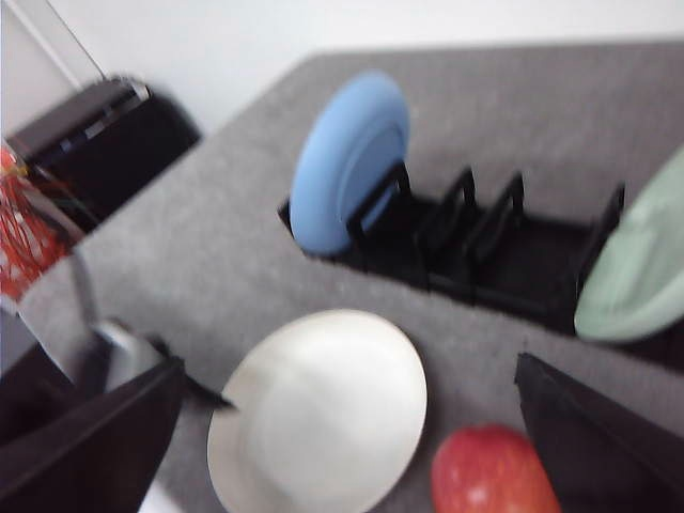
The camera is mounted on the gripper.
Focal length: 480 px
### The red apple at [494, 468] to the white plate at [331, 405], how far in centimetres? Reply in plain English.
About 18.3 centimeters.

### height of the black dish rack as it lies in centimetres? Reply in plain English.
I'd say 7.3 centimeters.

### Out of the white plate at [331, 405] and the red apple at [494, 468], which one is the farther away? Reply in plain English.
The white plate is deeper.

